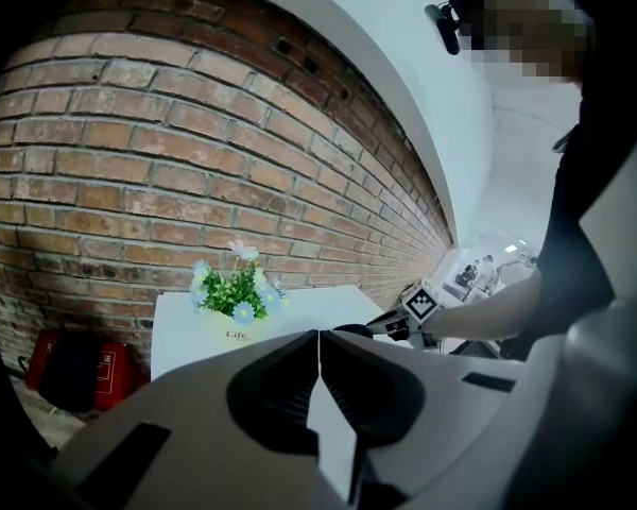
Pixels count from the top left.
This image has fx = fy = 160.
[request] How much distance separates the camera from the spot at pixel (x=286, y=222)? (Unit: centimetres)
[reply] 43.2
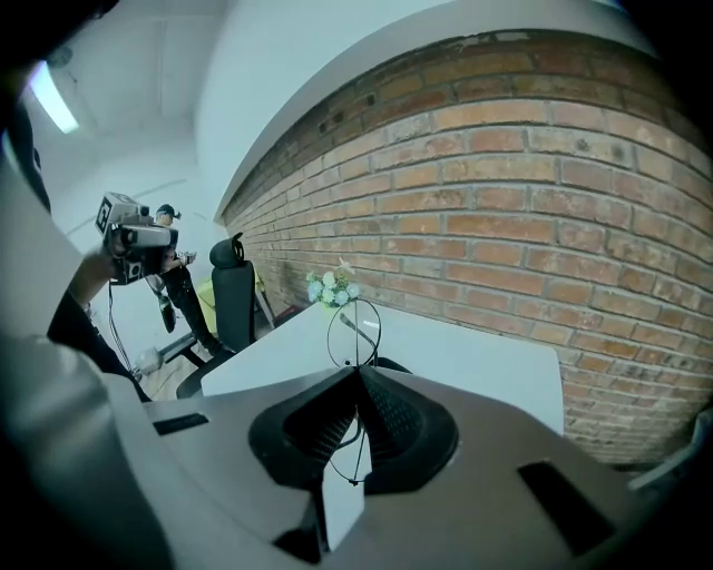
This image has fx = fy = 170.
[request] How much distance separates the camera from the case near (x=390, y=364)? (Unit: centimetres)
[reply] 32.6
